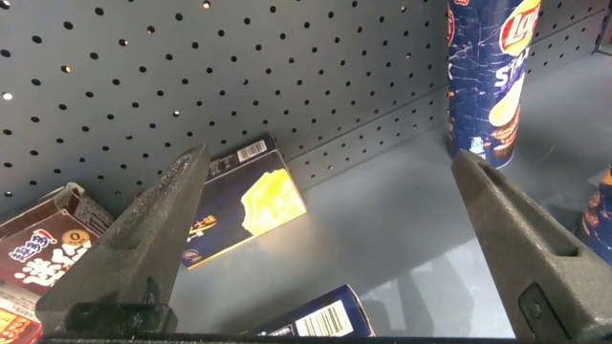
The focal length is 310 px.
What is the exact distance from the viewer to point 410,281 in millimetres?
292

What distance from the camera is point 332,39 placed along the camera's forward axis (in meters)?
0.309

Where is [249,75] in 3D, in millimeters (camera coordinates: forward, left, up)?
(303, 55, 96)

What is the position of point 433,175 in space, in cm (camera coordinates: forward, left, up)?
(37.1, -15.1, -0.2)

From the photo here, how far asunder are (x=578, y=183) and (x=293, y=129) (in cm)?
29.6

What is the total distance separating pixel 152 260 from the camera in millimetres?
79

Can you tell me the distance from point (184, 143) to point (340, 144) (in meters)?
0.184

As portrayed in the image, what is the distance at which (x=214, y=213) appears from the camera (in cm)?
34.5

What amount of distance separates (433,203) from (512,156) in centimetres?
10.3

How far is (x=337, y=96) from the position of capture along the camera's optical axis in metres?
0.351

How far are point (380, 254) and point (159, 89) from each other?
266mm

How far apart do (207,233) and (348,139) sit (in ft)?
0.669

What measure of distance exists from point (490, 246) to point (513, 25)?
22.3 centimetres

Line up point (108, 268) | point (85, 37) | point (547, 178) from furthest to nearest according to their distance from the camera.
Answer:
point (547, 178)
point (85, 37)
point (108, 268)

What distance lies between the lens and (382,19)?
314mm

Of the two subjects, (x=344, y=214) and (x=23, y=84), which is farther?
(x=344, y=214)

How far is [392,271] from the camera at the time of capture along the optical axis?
0.997ft

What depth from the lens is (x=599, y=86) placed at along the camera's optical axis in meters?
0.391

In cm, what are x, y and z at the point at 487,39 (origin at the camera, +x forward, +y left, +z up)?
(24.9, -14.5, 10.8)

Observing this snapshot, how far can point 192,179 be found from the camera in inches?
4.21

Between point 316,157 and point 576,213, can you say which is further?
point 316,157

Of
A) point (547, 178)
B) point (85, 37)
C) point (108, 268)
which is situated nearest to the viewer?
point (108, 268)

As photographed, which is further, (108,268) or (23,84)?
(23,84)
